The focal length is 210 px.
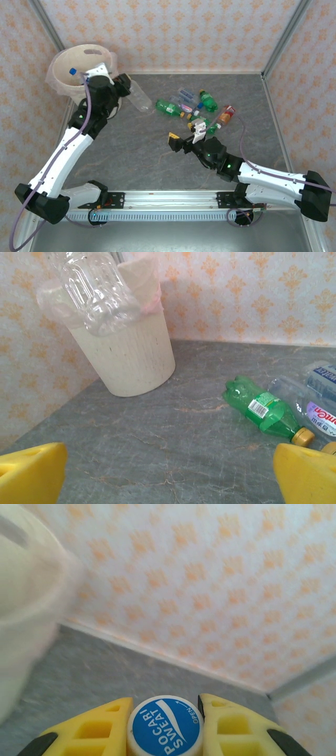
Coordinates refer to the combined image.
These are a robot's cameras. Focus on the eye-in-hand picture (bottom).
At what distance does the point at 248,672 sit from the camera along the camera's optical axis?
0.80 meters

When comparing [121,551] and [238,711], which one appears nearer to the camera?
[238,711]

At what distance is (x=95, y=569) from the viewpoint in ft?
1.62

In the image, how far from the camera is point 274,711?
2.658ft

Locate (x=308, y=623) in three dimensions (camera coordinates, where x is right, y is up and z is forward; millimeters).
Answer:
(445, 20, 634)

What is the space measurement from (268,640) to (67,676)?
0.60 metres

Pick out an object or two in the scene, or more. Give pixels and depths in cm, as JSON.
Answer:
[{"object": "blue Pocari Sweat cap", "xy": [166, 727], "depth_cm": 7.1}]

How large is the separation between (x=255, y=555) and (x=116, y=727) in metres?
0.52

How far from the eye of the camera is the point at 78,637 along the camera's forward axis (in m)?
0.55

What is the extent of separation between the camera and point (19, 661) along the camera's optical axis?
21.4 centimetres

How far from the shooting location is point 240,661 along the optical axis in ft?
2.46

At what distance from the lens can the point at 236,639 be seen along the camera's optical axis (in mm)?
671

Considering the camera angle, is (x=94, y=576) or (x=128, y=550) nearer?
(x=128, y=550)

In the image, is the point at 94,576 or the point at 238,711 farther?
the point at 94,576

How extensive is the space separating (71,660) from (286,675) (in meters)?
0.79

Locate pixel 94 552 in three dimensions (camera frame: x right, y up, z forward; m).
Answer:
(-0.160, 0.178, 0.466)

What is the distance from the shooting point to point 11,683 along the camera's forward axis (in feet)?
1.24

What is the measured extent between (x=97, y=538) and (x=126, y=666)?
32.9 cm
